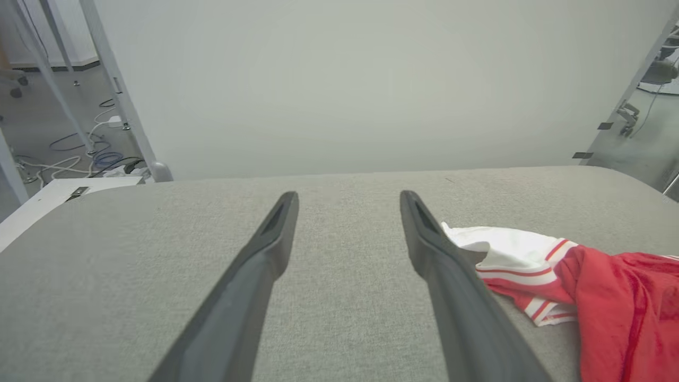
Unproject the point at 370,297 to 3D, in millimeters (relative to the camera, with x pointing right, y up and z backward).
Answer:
(32, -112, -250)

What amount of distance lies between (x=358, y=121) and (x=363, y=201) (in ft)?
0.976

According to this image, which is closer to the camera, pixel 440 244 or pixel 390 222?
pixel 440 244

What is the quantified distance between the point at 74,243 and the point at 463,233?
465 millimetres

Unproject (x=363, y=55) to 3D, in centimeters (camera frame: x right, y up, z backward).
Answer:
(5.2, 26.0, -52.4)

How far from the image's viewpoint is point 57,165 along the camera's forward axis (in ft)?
3.411

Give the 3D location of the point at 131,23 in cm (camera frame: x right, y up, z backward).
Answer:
(-38.7, 30.0, -46.5)

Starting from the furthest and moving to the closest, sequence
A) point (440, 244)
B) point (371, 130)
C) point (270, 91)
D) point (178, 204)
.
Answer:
point (371, 130), point (270, 91), point (178, 204), point (440, 244)

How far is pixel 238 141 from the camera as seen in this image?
63.0 cm

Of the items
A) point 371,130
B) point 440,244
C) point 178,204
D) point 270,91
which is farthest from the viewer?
point 371,130

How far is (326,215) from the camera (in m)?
0.344

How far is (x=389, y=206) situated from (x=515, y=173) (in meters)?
0.289

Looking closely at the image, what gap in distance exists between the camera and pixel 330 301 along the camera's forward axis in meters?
0.247

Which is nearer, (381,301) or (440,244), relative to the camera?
(440,244)

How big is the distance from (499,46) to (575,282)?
0.490m

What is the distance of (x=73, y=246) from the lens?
293mm

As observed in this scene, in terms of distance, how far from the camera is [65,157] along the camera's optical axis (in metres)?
1.092

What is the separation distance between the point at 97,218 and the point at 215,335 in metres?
0.408

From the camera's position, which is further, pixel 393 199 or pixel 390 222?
pixel 393 199

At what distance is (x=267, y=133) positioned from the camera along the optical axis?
62.0cm

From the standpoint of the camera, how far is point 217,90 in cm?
55.2

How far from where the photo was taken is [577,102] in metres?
0.611

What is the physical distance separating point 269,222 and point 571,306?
0.990 feet
